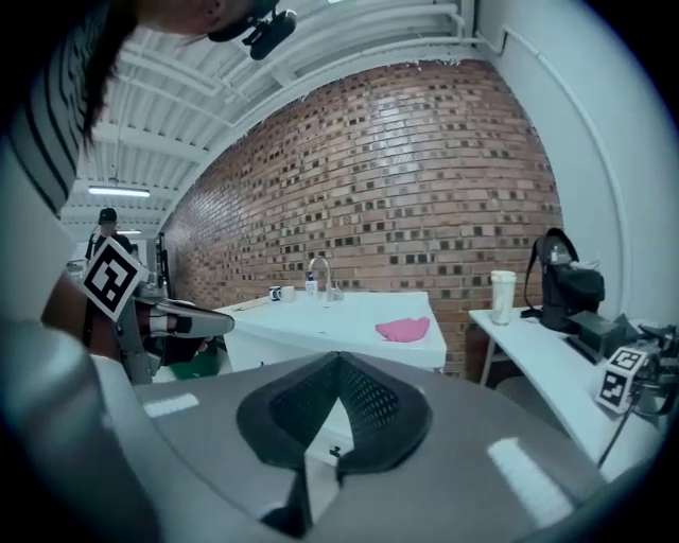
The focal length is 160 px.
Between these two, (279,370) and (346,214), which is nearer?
(279,370)

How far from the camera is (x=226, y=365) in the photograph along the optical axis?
1.336 metres

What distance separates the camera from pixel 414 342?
39.5cm

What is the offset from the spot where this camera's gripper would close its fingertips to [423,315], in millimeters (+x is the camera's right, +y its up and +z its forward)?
(311, -112, 445)

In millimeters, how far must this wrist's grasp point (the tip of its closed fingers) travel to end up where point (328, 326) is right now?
474

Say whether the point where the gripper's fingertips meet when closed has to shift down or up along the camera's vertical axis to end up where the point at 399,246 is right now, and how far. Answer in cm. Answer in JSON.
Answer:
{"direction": "up", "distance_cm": 18.2}

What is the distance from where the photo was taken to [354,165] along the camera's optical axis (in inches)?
33.59

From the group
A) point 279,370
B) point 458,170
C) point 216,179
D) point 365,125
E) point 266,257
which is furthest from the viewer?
point 216,179

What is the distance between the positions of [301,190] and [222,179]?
121.7cm

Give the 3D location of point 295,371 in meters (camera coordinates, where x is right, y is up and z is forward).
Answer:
(-0.026, -0.056, 0.079)

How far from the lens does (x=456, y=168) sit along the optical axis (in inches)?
25.52

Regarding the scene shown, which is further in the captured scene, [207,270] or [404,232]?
[207,270]

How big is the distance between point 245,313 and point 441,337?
850 millimetres

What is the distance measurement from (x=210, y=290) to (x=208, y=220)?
0.839 m

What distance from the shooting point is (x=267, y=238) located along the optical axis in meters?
1.148

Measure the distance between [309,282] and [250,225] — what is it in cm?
78.5

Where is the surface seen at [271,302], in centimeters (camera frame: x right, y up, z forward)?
(-45.8, -20.3, 97.6)

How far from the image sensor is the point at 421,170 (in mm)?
720

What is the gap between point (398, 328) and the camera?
0.482 meters

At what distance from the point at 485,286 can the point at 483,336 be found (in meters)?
0.275

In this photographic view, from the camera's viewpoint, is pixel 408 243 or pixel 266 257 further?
pixel 266 257

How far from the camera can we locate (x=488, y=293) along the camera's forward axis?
64.5cm

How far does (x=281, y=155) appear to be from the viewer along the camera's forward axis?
1.052 m

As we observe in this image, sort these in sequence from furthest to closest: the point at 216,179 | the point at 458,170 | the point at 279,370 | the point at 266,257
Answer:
the point at 216,179
the point at 266,257
the point at 458,170
the point at 279,370

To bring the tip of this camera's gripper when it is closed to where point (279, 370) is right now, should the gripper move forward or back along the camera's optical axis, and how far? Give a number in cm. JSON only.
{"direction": "back", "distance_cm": 2.9}

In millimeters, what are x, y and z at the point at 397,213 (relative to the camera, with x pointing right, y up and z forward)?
(289, 303, 793)

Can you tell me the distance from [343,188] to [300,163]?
0.410 metres
